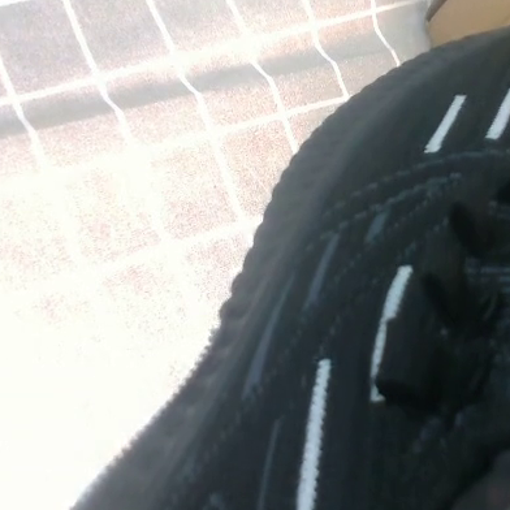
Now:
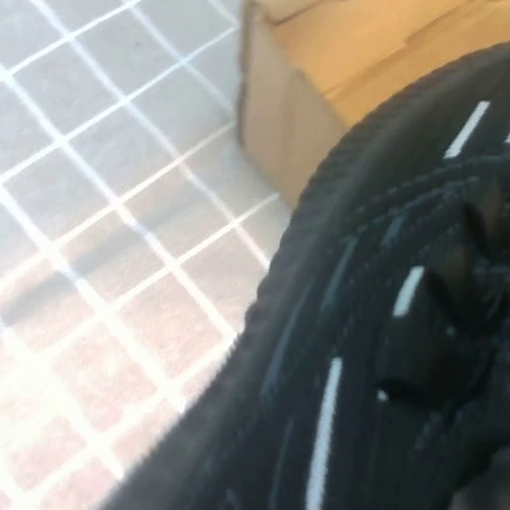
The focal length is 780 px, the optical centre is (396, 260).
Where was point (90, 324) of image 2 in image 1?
[265, 117]
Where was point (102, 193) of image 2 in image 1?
[304, 10]
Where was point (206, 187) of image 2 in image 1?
[388, 43]
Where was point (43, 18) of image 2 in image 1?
out of view
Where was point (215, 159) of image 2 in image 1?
[401, 23]
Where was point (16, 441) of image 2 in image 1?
[179, 189]
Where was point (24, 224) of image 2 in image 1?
[233, 8]
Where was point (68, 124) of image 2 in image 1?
out of view
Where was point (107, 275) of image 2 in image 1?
[289, 81]
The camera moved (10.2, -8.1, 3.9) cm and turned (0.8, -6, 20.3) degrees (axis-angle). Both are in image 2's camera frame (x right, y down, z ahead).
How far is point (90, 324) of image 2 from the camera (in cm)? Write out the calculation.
Same point in image 1: (265, 117)
Lens distortion: small
Corrected for the turn = (265, 117) rotated by (-0.8, 6, -20.3) degrees = (308, 169)
Disparity in x = 308 - 90 = 218 px
Pixels from centre = 308 - 396 = -88 px
Depth = (focal length · move right - pixels from centre · move ahead) / disparity = (780 · 10.2 - (-88) · 3.9) / 218 = (7956 - (-343.2)) / 218 = 8299.2 / 218 = 38.1 cm
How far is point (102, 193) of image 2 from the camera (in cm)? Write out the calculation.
Same point in image 1: (304, 10)
Lens distortion: small
Corrected for the turn = (304, 10) rotated by (-0.8, 6, -20.3) degrees = (307, 57)
Disparity in x = 307 - 102 = 205 px
Pixels from centre = 307 - 396 = -89 px
Depth = (focal length · move right - pixels from centre · move ahead) / disparity = (780 · 10.2 - (-89) · 3.9) / 205 = (7956 - (-347.1)) / 205 = 8303.1 / 205 = 40.5 cm
